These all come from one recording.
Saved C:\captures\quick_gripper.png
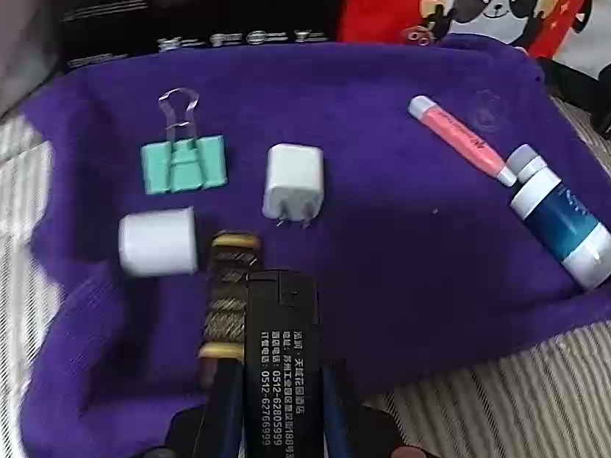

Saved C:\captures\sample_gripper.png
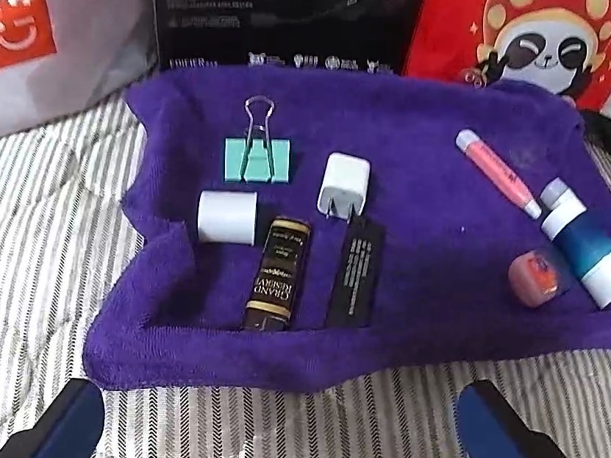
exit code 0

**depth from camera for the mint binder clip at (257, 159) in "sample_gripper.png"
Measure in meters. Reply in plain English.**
The mint binder clip at (257, 159) in "sample_gripper.png" sits 0.283 metres from the camera.

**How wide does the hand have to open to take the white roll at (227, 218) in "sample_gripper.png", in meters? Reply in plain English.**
The estimated width of the white roll at (227, 218) in "sample_gripper.png" is 0.032 metres.

